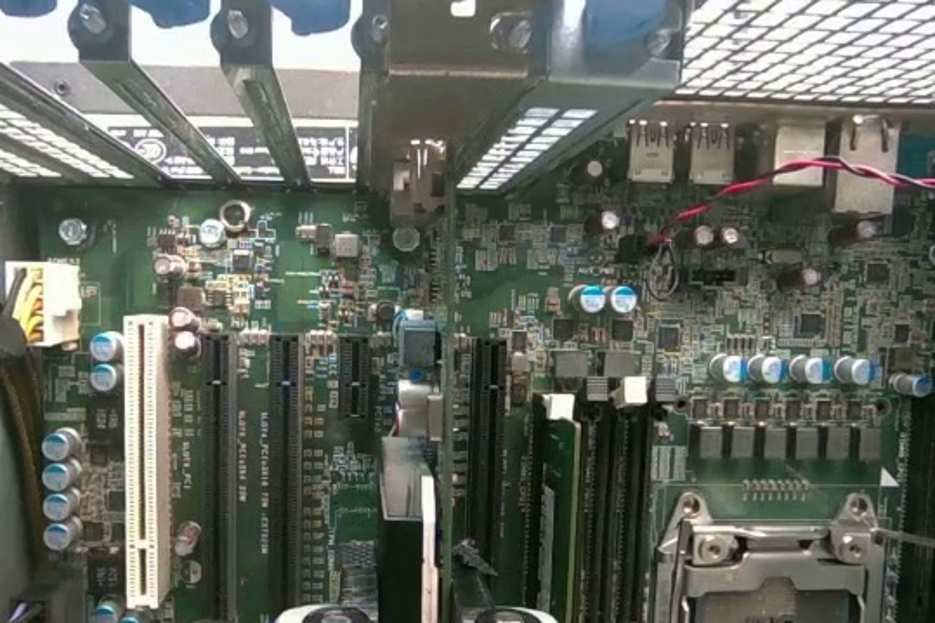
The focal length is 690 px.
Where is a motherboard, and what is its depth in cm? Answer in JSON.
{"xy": [651, 406], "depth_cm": 20.2}
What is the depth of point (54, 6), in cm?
9.3
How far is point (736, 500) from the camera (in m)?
0.22
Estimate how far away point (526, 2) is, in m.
0.10
